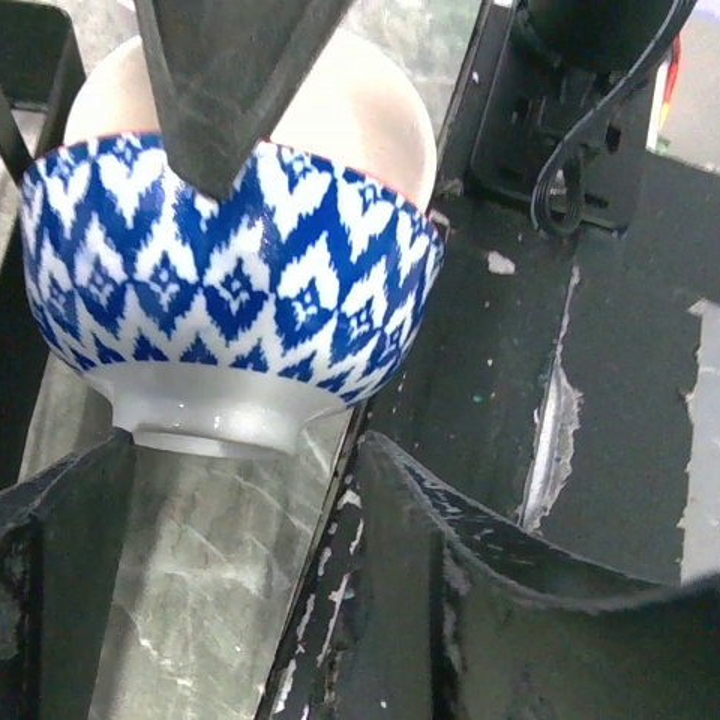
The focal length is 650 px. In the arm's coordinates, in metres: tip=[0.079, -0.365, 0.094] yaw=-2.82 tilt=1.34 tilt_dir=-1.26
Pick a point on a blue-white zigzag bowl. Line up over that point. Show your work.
Blue-white zigzag bowl: pixel (227, 311)
Going straight down, the gripper lands at: (244, 440)
Gap right in the picture ≈ -0.005 m
Gap up in the picture ≈ 0.020 m
Picture right, in the arm's axes = (cos(yaw), sin(yaw)) = (cos(-2.82), sin(-2.82)) = (-0.949, -0.316)
Picture up, in the arm's axes = (-sin(yaw), cos(yaw)) = (0.316, -0.949)
Move = gap right × picture right + gap up × picture up = -0.005 × (-0.949, -0.316) + 0.020 × (0.316, -0.949) = (0.011, -0.017) m
New position = tip + move = (0.079, -0.365) + (0.011, -0.017) = (0.090, -0.382) m
Length of the move = √(0.011² + (-0.017)²) = 0.02025 m
Lined up before the move (within 0.02 m)? 0.02025 ≥ 0.02, so no
